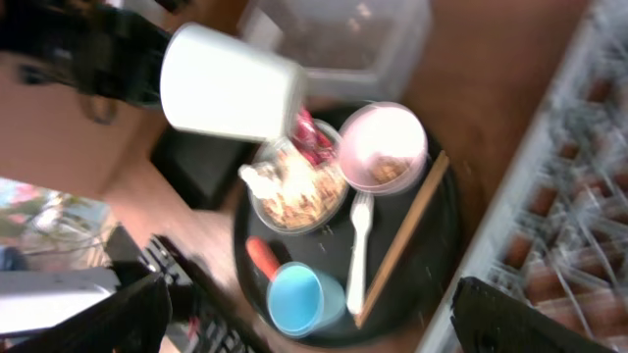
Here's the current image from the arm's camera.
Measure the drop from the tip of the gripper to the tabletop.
I'd estimate 33.0cm.

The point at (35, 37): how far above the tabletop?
Its height is 36.5cm.

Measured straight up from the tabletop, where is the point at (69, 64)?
It's 34.6cm up.

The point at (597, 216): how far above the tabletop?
It's 1.5cm up.

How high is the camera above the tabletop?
It's 41.7cm up.

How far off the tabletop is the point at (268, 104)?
It's 27.1cm up.

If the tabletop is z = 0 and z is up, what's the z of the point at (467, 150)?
It's 0.0cm up.

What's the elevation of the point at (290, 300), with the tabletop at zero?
Its height is 6.0cm.

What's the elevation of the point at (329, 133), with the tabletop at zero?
It's 2.3cm up.

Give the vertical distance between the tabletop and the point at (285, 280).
Its height is 6.5cm.

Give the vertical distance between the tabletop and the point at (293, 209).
It's 1.7cm up.

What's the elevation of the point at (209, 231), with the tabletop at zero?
Its height is 0.0cm.

